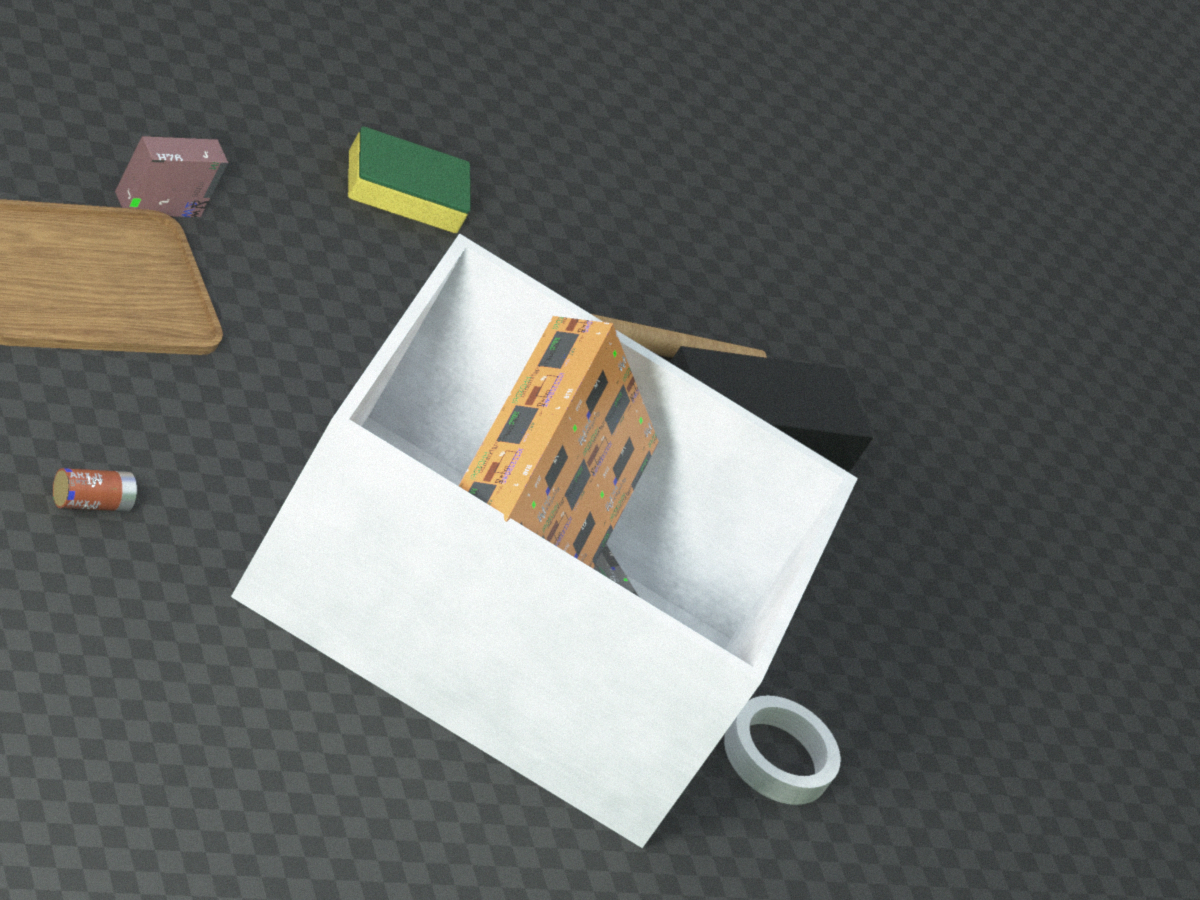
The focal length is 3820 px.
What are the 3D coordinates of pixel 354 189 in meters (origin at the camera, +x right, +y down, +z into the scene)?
(-0.231, -0.245, 3.588)

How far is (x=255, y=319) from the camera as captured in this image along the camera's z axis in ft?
11.217

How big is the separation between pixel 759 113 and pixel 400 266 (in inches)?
23.22

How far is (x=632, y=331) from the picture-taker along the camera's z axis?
11.834 ft

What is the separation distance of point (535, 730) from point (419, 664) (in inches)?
4.32

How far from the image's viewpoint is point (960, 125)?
4152 millimetres

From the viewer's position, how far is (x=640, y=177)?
3.826m

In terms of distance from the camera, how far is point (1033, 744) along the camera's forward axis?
348.7 cm

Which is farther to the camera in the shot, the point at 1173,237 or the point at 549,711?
the point at 1173,237

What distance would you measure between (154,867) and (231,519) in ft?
1.312

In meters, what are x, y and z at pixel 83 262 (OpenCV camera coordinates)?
(-0.455, -0.165, 3.365)

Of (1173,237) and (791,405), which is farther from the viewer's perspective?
(1173,237)

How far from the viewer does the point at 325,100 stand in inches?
145.10

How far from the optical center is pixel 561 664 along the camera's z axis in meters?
3.092

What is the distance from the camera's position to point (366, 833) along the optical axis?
10.001ft

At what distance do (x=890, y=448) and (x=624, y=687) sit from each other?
27.36 inches

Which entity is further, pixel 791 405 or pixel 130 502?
pixel 791 405
